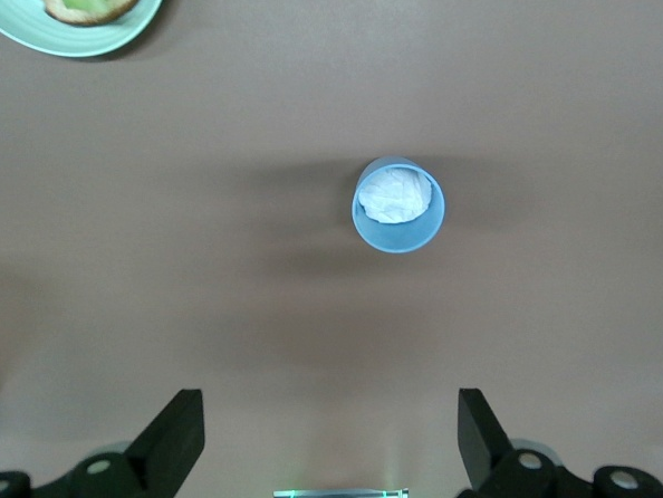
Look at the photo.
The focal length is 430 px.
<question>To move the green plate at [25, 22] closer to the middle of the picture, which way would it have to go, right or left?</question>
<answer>right</answer>
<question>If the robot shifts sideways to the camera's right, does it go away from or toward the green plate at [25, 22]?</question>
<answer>away from</answer>
